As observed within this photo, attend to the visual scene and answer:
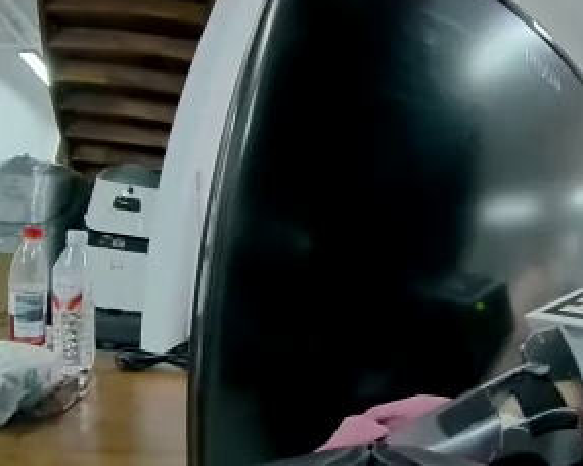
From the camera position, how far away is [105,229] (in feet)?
5.888

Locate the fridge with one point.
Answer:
[399, 191]

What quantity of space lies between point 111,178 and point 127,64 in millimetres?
1113

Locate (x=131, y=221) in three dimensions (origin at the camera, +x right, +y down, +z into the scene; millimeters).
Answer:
(-943, -88, 1829)

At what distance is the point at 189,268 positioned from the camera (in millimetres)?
1500

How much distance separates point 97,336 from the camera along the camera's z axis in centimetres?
166.3

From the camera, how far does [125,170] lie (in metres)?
1.856

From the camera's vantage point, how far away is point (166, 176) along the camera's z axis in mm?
1233

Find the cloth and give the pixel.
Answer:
(389,420)

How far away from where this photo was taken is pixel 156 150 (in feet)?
9.544

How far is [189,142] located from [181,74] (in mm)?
1495

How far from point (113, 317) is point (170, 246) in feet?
2.842

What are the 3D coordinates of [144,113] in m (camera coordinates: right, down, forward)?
(-1.224, -1.000, 2.540)

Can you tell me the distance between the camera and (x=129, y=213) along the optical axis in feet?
6.014

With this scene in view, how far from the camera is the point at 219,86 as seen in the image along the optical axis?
1.462 metres

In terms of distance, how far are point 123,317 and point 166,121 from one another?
1625mm

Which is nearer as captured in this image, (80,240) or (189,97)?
(80,240)
